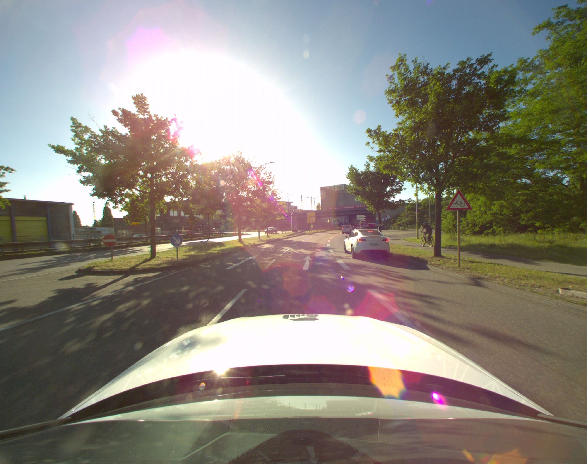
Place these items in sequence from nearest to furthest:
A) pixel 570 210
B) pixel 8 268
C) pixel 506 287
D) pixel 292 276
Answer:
pixel 506 287 → pixel 292 276 → pixel 8 268 → pixel 570 210

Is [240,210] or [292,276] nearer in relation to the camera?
[292,276]

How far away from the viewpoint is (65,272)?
884 cm

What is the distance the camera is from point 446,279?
22.3 feet

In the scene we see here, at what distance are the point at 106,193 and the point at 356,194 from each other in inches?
669

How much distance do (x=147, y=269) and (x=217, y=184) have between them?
508 inches

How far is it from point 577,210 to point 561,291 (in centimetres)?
1310

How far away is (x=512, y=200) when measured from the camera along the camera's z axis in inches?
602

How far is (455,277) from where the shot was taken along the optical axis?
7058mm

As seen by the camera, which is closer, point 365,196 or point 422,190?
point 422,190

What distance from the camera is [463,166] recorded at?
8492 millimetres

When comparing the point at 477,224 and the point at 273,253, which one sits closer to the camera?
the point at 273,253

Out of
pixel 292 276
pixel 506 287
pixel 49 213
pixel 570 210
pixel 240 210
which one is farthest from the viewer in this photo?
pixel 49 213

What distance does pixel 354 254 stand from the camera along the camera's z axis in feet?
37.8

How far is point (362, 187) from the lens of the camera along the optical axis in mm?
21196

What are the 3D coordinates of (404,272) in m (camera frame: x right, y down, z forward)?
(3.91, 1.50, 8.02)

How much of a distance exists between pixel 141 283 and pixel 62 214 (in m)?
35.3

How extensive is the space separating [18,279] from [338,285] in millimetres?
10695

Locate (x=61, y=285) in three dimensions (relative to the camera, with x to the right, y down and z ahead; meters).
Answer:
(-6.90, 1.59, 6.42)

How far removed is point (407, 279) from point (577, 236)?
14466 mm

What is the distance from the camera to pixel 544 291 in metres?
4.83

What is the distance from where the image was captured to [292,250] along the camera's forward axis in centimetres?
1704

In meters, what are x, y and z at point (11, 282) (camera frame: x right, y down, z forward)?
(-9.14, 1.65, 7.02)
